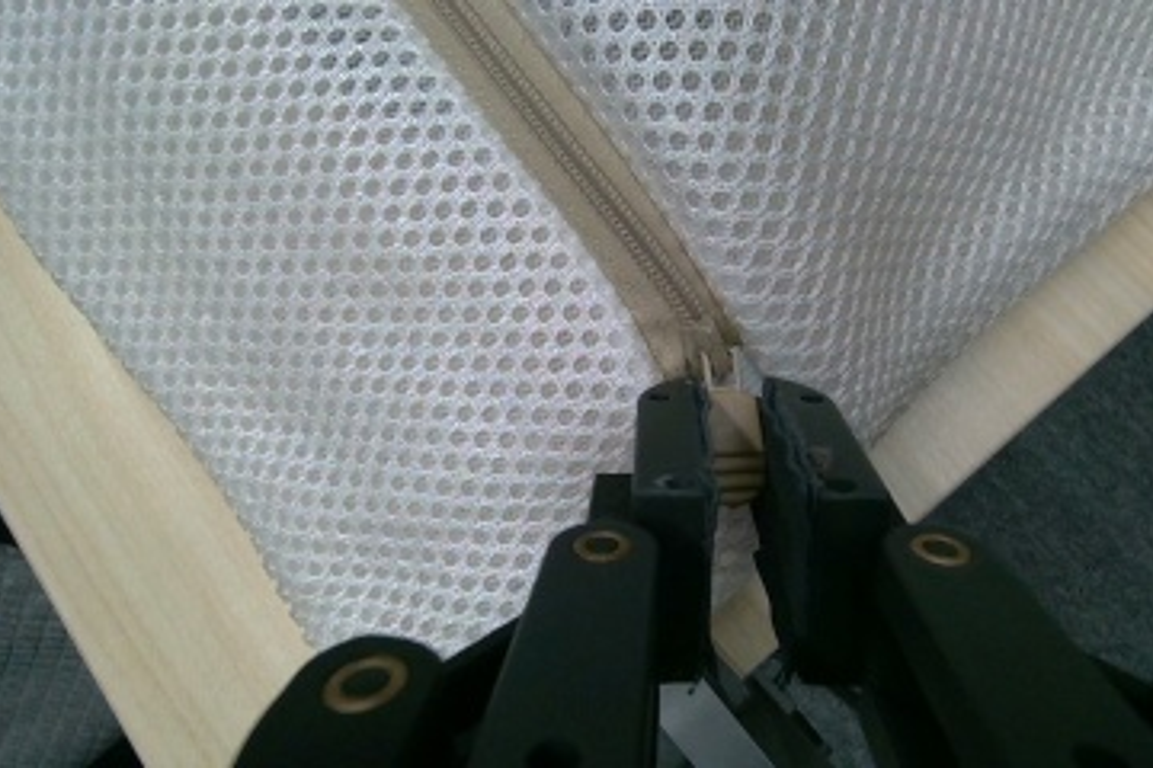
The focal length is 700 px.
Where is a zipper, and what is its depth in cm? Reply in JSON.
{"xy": [517, 84], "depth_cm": 10.2}
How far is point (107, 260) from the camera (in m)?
0.134
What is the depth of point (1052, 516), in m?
0.714
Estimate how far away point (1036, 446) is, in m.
0.730
